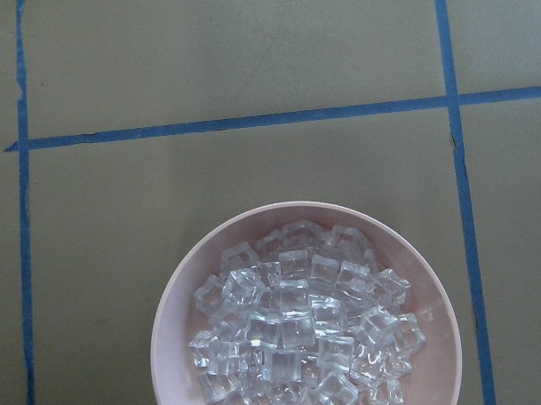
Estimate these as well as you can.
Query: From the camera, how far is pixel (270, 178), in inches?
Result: 15 inches
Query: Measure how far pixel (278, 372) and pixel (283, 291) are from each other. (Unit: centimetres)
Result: 6 centimetres
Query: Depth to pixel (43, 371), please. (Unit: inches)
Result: 15 inches
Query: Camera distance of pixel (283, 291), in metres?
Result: 0.31 metres
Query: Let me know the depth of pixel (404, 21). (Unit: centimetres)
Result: 38 centimetres
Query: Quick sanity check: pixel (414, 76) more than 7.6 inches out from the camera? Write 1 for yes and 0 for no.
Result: 1
